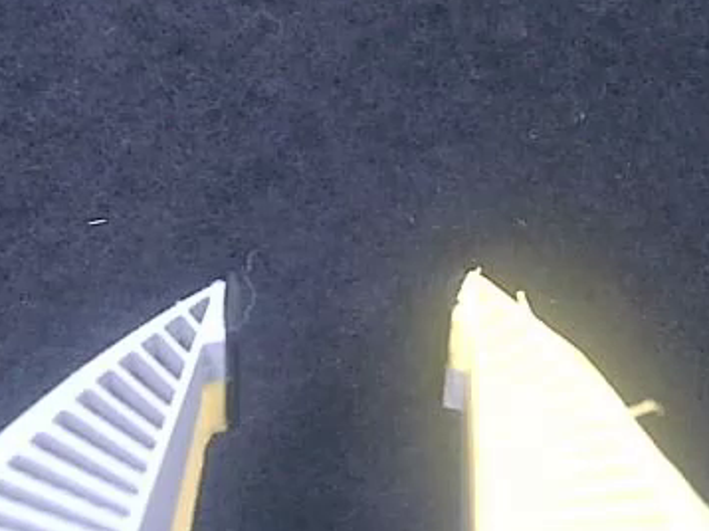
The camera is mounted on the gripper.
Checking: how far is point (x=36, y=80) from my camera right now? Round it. 17 cm
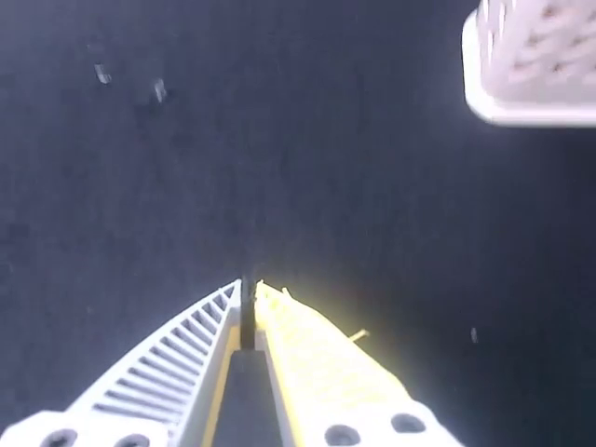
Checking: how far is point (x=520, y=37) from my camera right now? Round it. 18 cm
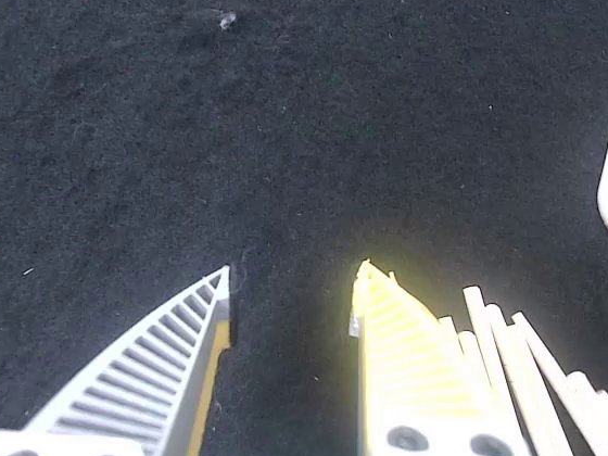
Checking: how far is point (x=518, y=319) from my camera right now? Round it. 18 cm
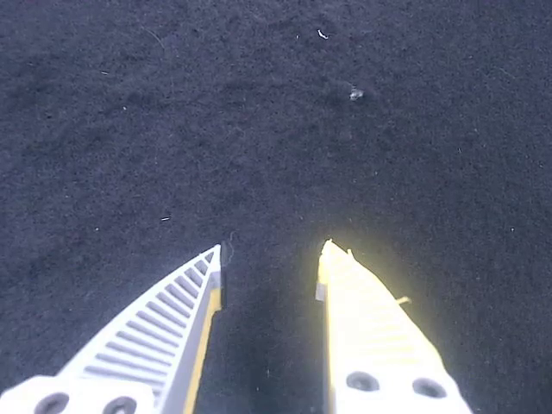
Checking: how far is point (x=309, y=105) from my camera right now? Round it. 20 cm
